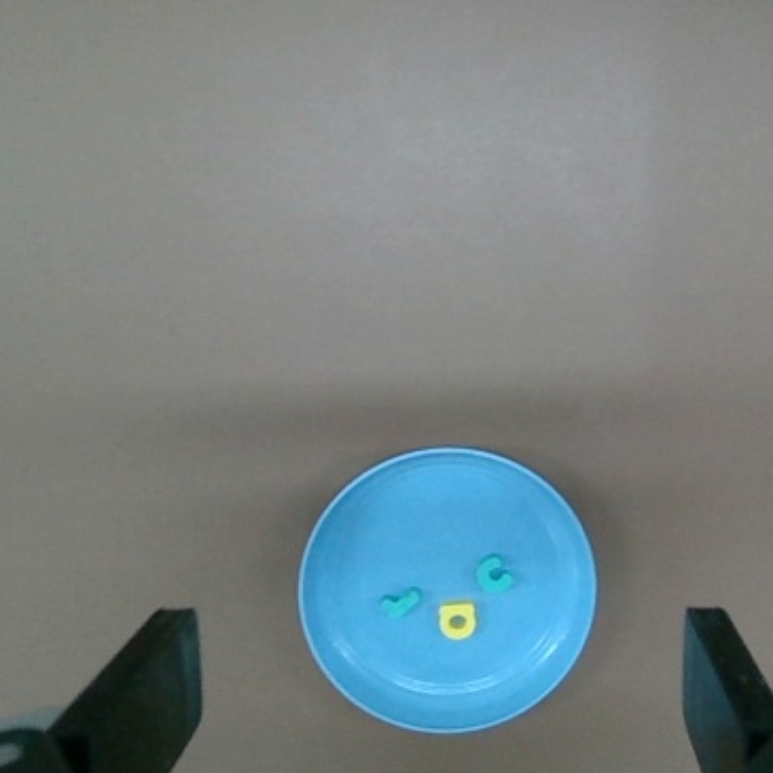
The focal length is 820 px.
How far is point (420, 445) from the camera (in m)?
0.56
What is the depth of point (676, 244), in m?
0.56
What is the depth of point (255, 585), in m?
0.56
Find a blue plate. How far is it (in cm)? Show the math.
Position in the image: (450, 581)
Edge pixels: (299, 590), (594, 590)
Span in pixels = 594 − 299 = 295 px
Actual span ≈ 19.7 cm
Depth = focal length × actual span ÷ span in pixels = 820 × 19.7 ÷ 295 = 54.8 cm
